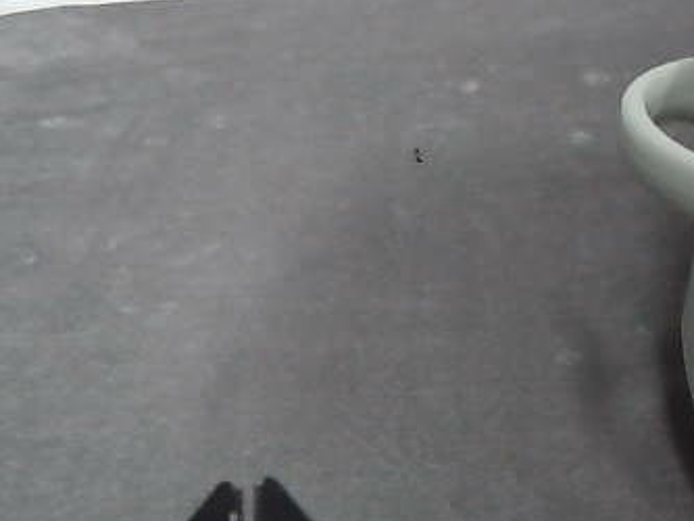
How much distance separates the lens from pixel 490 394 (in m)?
0.324

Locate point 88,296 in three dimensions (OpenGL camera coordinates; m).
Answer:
(-0.109, -0.015, -0.391)

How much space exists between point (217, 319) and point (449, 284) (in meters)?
0.093

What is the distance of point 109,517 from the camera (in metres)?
0.285

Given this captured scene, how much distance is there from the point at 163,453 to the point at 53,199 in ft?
0.683

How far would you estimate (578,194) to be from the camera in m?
0.435

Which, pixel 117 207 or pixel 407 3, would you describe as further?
pixel 407 3

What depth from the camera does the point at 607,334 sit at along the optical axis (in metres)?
0.347

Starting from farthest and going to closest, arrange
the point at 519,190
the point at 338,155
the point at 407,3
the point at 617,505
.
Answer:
the point at 407,3 > the point at 338,155 > the point at 519,190 > the point at 617,505

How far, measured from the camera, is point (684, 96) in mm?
223

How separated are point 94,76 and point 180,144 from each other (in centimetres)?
14.9

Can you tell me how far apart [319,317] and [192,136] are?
198 mm

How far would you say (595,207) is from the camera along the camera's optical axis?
1.392 ft

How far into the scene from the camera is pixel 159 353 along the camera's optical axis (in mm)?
355

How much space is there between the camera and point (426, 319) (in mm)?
362

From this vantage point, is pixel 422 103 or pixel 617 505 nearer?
pixel 617 505

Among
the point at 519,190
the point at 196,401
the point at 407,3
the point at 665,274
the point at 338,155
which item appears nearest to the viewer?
the point at 196,401

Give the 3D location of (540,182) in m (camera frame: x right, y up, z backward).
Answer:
(0.089, 0.036, -0.447)

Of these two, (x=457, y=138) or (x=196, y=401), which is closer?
(x=196, y=401)

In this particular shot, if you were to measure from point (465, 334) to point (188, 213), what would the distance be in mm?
161

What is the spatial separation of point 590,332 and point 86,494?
7.27 inches

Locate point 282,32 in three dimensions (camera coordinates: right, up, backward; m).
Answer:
(-0.046, 0.161, -0.669)

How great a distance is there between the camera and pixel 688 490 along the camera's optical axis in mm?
283
